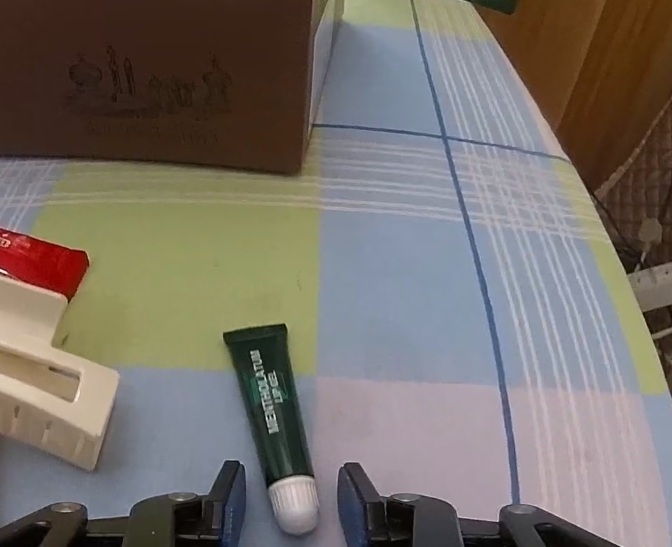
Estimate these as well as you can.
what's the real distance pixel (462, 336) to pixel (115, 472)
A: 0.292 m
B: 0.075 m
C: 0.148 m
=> C
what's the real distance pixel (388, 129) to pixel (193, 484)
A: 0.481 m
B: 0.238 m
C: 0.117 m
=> B
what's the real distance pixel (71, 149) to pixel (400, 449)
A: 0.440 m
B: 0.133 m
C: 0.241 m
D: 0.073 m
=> C
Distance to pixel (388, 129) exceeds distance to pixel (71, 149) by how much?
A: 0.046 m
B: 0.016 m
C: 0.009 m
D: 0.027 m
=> A
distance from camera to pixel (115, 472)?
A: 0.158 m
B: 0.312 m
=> A
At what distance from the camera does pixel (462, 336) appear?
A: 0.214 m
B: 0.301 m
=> A
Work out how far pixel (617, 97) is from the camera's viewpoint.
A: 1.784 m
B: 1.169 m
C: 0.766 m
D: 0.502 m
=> C
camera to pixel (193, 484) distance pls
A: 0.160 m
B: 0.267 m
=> A
